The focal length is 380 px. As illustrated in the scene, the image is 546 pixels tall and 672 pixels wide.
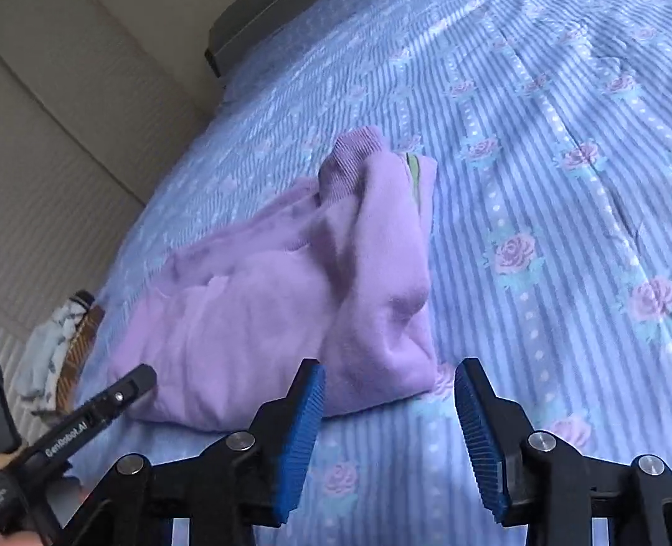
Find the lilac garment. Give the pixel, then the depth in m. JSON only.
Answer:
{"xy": [284, 317], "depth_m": 0.215}

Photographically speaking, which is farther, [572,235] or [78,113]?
[78,113]

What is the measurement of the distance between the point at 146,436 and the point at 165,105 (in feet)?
7.523

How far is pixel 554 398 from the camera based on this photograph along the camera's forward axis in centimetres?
12.1

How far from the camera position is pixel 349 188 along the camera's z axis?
23.5 centimetres

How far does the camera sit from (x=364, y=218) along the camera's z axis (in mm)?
184

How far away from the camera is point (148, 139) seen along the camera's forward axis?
1888mm

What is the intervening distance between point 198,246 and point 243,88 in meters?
1.189

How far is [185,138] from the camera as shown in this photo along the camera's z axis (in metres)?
2.133

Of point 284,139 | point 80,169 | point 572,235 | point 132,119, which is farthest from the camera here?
point 132,119

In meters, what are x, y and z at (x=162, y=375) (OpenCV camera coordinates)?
(-0.133, 0.076, 0.263)

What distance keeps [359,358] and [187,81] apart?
2586 mm

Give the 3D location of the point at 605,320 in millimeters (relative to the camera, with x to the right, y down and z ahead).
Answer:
(103, 19, 121)

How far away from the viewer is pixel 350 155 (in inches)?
9.61

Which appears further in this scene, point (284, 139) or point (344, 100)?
point (284, 139)

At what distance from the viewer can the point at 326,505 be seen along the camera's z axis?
156mm

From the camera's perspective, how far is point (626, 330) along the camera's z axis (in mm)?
113

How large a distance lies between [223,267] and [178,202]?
430 mm
